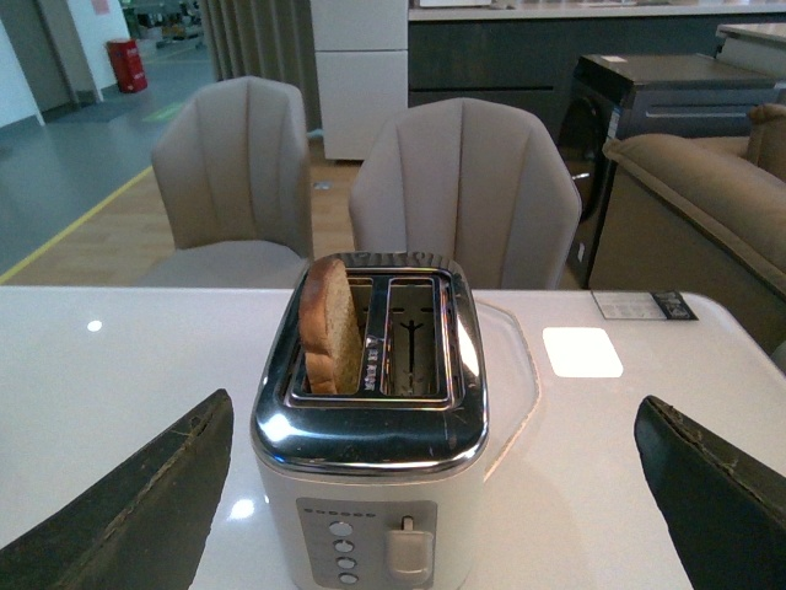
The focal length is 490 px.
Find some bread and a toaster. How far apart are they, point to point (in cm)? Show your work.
Bread: at (326, 314), depth: about 32.9 cm
Toaster: at (372, 470), depth: about 27.1 cm
Offset across the image: about 9.1 cm
Depth offset = 32.9 - 27.1 = 5.8 cm
Distance = sqrt(offset across the image^2 + depth offset^2) = sqrt(9.1^2 + 5.8^2) = 10.8 cm
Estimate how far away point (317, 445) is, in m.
0.28
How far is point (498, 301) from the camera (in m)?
0.74
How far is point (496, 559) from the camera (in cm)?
41.3
